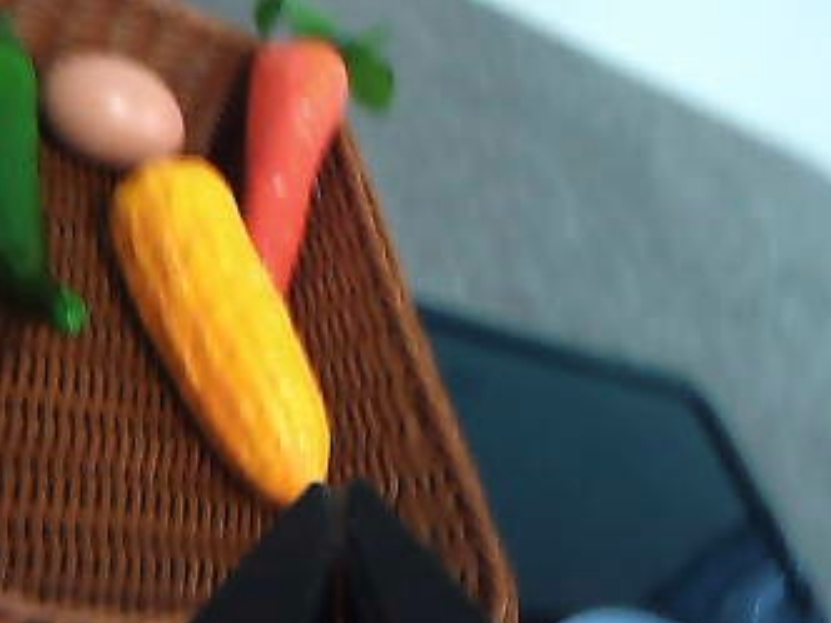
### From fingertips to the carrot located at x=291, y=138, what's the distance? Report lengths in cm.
Something like 34.3 centimetres.

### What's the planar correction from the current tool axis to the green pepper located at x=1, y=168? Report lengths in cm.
You'd move 11.6 centimetres to the left and 4.2 centimetres down.

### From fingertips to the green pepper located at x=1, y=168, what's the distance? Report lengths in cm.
Something like 29.4 centimetres.

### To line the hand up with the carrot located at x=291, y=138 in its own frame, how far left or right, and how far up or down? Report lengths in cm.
The sideways and vertical offset from the gripper's axis to the carrot located at x=291, y=138 is 2.0 centimetres to the left and 5.1 centimetres down.

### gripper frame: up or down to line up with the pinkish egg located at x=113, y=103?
To aim directly at the pinkish egg located at x=113, y=103, the end effector must shift, in its own frame, down.

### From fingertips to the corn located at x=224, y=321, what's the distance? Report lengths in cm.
Something like 25.9 centimetres.

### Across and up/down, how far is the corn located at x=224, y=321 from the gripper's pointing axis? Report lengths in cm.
The in-plane displacement from the gripper axis to the corn located at x=224, y=321 amounts to 4.0 centimetres to the left and 8.8 centimetres down.

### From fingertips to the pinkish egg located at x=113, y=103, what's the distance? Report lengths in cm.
Something like 33.6 centimetres.

